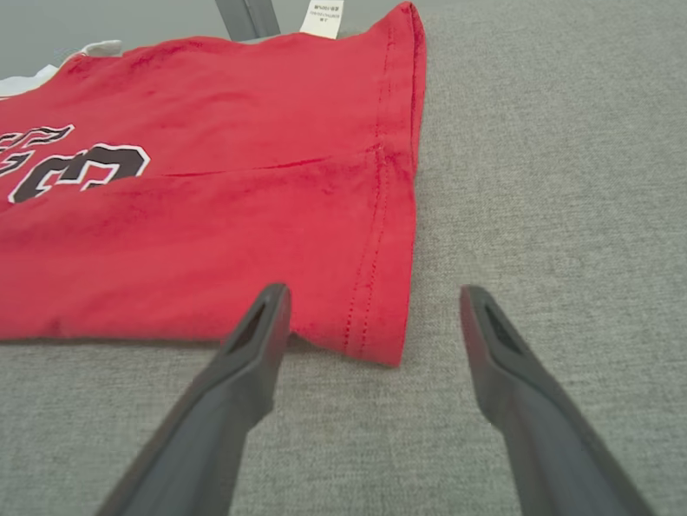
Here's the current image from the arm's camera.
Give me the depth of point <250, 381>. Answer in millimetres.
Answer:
79 mm
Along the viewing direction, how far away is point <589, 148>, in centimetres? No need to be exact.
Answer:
18 cm
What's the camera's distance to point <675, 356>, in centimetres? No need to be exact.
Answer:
13 cm
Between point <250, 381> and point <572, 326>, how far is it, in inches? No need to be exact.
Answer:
4 in
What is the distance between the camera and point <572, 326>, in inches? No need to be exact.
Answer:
5 in
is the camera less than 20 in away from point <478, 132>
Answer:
yes
